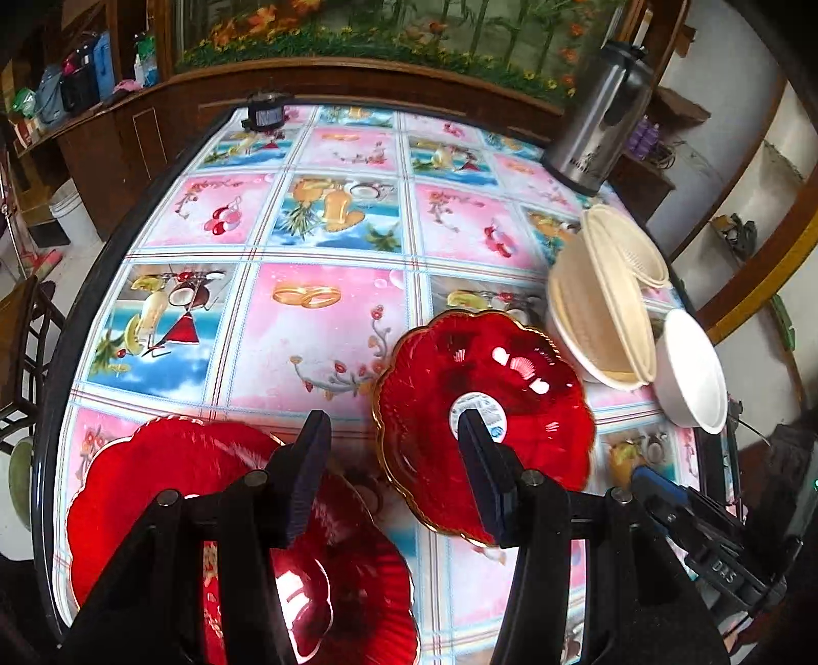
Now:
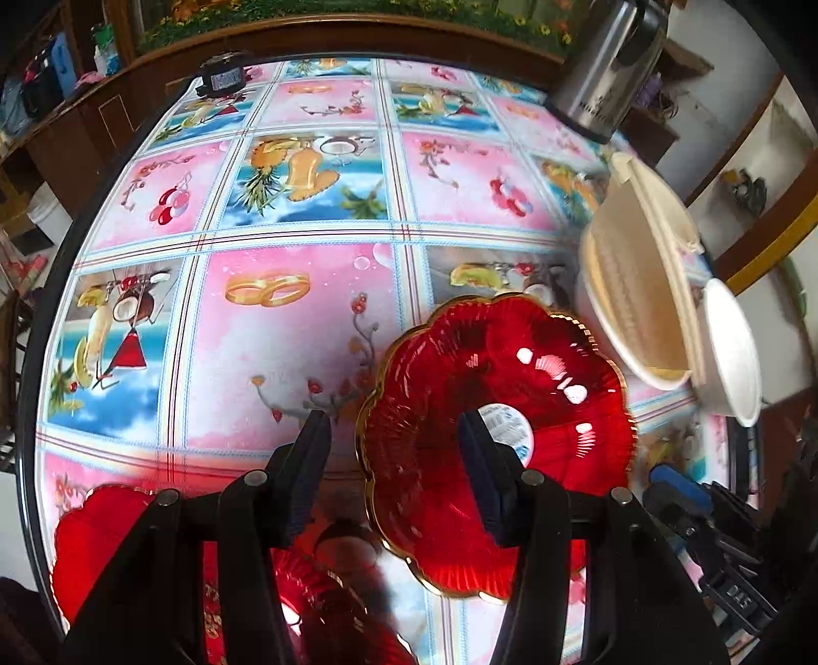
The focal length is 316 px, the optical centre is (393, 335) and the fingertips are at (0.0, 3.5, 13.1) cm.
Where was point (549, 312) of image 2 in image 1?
[521, 326]
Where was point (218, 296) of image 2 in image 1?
[266, 296]
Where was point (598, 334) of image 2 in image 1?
[562, 347]
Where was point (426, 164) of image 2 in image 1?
[434, 212]
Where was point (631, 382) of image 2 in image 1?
[591, 388]
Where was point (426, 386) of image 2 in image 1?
[424, 375]
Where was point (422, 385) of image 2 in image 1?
[421, 373]
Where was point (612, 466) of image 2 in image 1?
[575, 450]
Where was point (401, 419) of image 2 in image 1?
[405, 397]
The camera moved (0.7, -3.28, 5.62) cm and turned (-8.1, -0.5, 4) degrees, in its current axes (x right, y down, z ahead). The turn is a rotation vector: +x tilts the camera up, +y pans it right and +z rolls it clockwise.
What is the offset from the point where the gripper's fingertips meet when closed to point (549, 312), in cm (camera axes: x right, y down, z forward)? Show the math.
In image 1: (521, 326)
Lens distortion: small
Corrected for the turn = (521, 326) rotated by (8.1, 0.5, -4) degrees = (524, 271)
Parallax in y = 271 − 312 = -41 px
Pixels from centre = 271 − 335 = -64 px
Depth = (focal length × move down − pixels from centre × move ahead) ÷ parallax = (316 × (-3.28) − (-64) × 5.62) ÷ (-41) = (-1036.48 − (-359.68)) ÷ (-41) = -676.8 ÷ (-41) = 16.5 cm
Right of the camera ≈ 8.9 cm
Down from the camera ≈ -1.3 cm
From the fingertips = (right, down, depth) − fingertips = (8.9, -1.3, 16.5) − (0.0, 3.5, 13.1) = (8.9, -4.8, 3.4) cm
Would closing now pinch that exact spot? no
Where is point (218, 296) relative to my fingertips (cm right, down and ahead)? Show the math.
In image 1: (266, 296)
Lens distortion: too large to triangulate
Estimated depth ≈ 17.4 cm
Right of the camera ≈ -10.9 cm
Down from the camera ≈ -2.4 cm
From the fingertips = (right, down, depth) − fingertips = (-10.9, -2.4, 17.4) − (0.0, 3.5, 13.1) = (-10.9, -5.9, 4.3) cm
Would closing now pinch that exact spot? no
